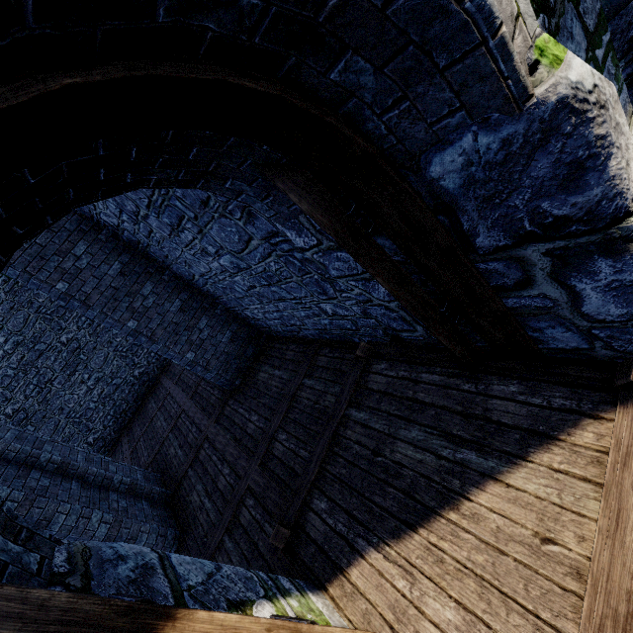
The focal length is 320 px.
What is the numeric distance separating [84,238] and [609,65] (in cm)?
836

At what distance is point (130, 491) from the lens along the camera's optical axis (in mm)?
7270

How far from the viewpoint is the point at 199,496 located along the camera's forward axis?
6.93 meters

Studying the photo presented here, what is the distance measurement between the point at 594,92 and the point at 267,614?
3634 millimetres

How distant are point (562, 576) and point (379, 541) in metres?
1.45

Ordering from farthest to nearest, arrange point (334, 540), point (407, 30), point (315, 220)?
1. point (334, 540)
2. point (315, 220)
3. point (407, 30)

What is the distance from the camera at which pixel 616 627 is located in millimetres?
1746

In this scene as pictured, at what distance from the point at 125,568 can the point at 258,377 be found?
19.5 feet

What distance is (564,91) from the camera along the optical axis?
1223mm

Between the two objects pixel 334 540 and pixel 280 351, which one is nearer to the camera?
pixel 334 540

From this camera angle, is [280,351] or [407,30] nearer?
[407,30]

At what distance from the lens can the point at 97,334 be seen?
50.3 feet

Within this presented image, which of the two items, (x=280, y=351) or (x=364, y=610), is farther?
(x=280, y=351)

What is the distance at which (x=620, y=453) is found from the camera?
211 cm

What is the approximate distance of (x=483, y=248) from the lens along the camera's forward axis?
203 cm

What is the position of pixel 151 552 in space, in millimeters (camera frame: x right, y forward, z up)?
(-1247, 2396, -1786)

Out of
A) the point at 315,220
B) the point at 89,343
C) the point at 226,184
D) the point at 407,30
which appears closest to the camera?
the point at 407,30

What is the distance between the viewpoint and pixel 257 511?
5.25 m

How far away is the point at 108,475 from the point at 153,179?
7.60m

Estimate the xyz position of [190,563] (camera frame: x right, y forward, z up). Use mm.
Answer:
(-994, 2494, -1945)

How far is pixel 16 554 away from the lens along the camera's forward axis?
1702mm

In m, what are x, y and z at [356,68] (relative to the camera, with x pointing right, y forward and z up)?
(0.17, 1.31, 1.02)

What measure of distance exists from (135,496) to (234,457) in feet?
9.10
